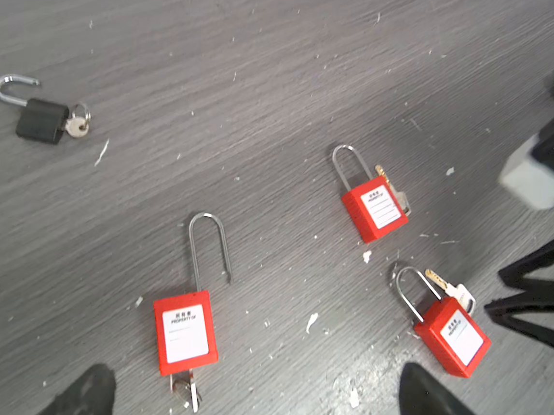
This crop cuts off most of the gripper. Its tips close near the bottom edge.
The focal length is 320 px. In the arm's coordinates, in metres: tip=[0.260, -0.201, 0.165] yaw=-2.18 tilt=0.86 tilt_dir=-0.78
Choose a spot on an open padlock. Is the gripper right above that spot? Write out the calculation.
Open padlock: at (184, 334)
Spot straight below the gripper: (210, 358)
Error right in the picture ≈ -0.018 m
Error up in the picture ≈ 0.013 m
Picture right, in the arm's axes = (cos(yaw), sin(yaw)) = (cos(-2.18), sin(-2.18)) = (-0.572, -0.820)
Picture up, in the arm's axes = (-sin(yaw), cos(yaw)) = (0.820, -0.572)
Move = error right × picture right + error up × picture up = -0.018 × (-0.572, -0.820) + 0.013 × (0.820, -0.572) = (0.021, 0.007) m
Target = tip + move = (0.260, -0.201) + (0.021, 0.007) = (0.281, -0.194) m
Length of the move = √(0.021² + 0.007²) = 0.022 m
Lined up (within 0.02 m)? 0.022 ≥ 0.02, so no
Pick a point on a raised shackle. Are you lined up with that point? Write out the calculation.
Raised shackle: at (194, 254)
Spot straight below the gripper: (210, 358)
Error right in the picture ≈ -0.014 m
Error up in the picture ≈ 0.069 m
Picture right, in the arm's axes = (cos(yaw), sin(yaw)) = (cos(-2.18), sin(-2.18)) = (-0.572, -0.820)
Picture up, in the arm's axes = (-sin(yaw), cos(yaw)) = (0.820, -0.572)
Move = error right × picture right + error up × picture up = -0.014 × (-0.572, -0.820) + 0.069 × (0.820, -0.572) = (0.065, -0.028) m
Target = tip + move = (0.260, -0.201) + (0.065, -0.028) = (0.325, -0.229) m
Length of the move = √(0.065² + (-0.028)²) = 0.071 m
Lined up (within 0.02 m)? 0.071 ≥ 0.02, so no
